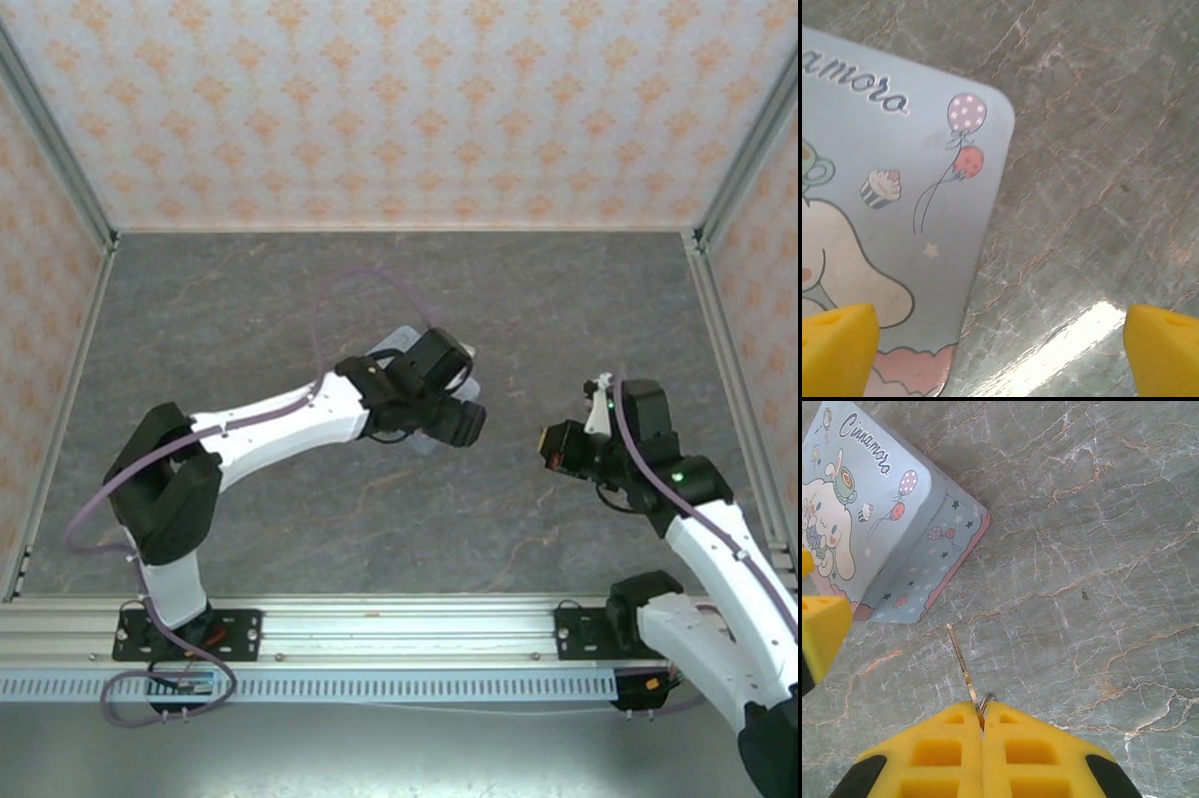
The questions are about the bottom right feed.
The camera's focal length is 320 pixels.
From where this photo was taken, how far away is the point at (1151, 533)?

Around 7.9 inches.

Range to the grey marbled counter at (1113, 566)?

Estimated at 8.3 inches.

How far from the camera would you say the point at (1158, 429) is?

Its depth is about 8.1 inches.

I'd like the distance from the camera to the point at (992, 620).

Depth: 9.9 inches.

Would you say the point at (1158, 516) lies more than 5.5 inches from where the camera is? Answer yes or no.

Yes.

